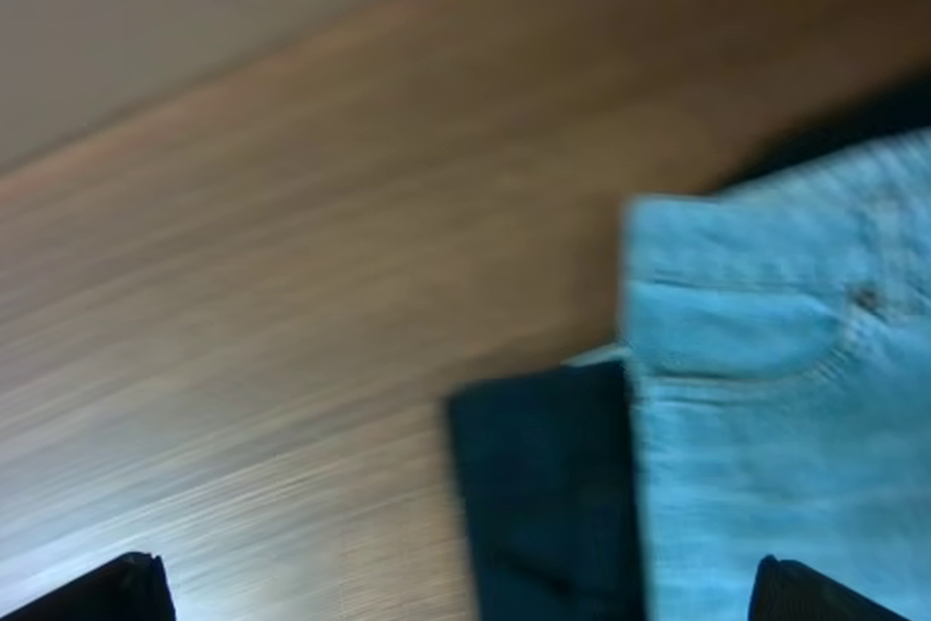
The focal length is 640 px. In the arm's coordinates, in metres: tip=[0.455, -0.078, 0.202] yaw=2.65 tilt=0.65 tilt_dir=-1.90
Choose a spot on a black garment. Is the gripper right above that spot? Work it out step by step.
Black garment: pixel (537, 424)
Where the gripper would land: (514, 525)
Offset right in the image ≈ 0.011 m
Offset up in the image ≈ 0.043 m
Image right, in the arm's axes = (cos(yaw), sin(yaw)) = (cos(2.65), sin(2.65)) = (-0.882, 0.472)
Image up, in the arm's axes = (-sin(yaw), cos(yaw)) = (-0.472, -0.882)
Move = offset right · image right + offset up · image up = 0.011 · (-0.882, 0.472) + 0.043 · (-0.472, -0.882) = (-0.030, -0.033) m
New position = tip + move = (0.455, -0.078) + (-0.030, -0.033) = (0.425, -0.111) m
Length of the move = √((-0.030)² + (-0.033)²) = 0.045 m
Lined up (within 0.02 m)? 0.045 ≥ 0.02, so no
